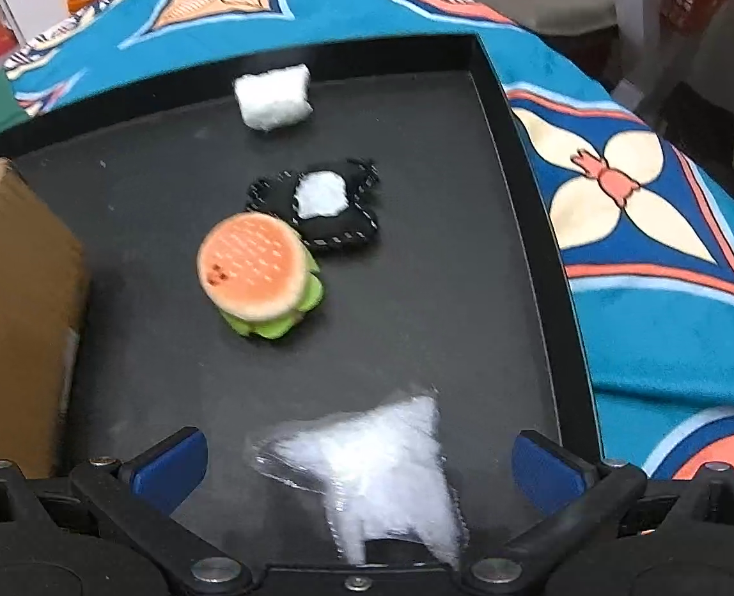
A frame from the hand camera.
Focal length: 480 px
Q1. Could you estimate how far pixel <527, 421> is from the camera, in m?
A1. 0.197 m

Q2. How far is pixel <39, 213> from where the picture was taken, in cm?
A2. 18.3 cm

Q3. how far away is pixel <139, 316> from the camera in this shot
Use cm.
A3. 23.0 cm

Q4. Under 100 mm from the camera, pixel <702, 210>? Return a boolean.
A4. false

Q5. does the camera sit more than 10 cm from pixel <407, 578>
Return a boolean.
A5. false

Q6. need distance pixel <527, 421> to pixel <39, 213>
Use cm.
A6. 24.4 cm

